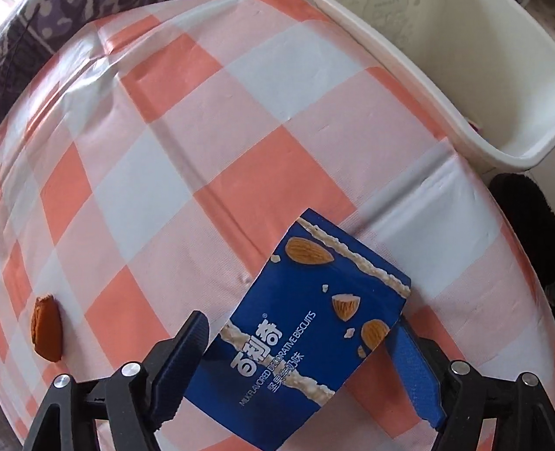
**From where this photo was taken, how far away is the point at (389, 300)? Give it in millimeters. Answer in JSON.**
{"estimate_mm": 94}

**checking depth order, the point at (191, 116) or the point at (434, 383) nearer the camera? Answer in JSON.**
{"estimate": "point at (434, 383)"}

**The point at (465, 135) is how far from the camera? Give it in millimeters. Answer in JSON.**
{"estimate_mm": 110}

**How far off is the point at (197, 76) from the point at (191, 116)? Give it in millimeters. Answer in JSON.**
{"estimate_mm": 28}

